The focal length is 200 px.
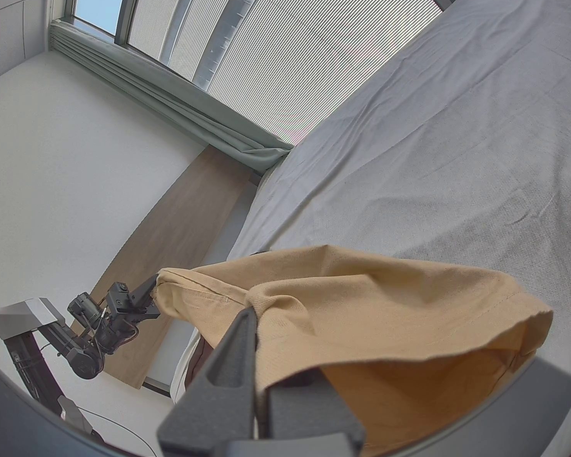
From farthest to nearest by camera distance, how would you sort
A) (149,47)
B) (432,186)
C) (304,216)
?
(149,47) → (304,216) → (432,186)

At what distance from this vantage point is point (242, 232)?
1.063 metres

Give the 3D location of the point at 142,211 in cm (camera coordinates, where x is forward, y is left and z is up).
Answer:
(92.6, 78.4, 7.9)

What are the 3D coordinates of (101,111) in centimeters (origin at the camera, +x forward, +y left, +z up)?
(89.0, 129.3, 80.2)

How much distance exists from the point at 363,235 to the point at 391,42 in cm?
109.4

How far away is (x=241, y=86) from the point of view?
103.1cm

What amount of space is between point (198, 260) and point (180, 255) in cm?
9.7

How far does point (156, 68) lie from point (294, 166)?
1135 mm

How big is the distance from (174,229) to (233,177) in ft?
1.853

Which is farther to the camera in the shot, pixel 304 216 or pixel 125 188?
pixel 125 188

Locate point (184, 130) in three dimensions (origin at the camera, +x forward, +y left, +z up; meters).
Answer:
(1.254, 0.750, 0.723)

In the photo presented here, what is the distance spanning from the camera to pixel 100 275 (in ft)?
2.249

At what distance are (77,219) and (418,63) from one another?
160.1 cm

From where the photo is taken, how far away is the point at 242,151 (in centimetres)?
123.4

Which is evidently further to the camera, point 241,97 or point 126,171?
point 241,97

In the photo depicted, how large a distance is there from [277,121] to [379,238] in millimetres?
1120

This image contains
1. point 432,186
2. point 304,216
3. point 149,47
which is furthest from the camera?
point 149,47

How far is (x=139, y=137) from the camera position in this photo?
3.421ft

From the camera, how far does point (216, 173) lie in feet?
4.123

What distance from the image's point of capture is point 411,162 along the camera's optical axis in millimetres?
352

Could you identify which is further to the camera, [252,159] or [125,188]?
[252,159]

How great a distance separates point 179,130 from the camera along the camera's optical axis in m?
1.253

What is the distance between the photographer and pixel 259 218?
963mm
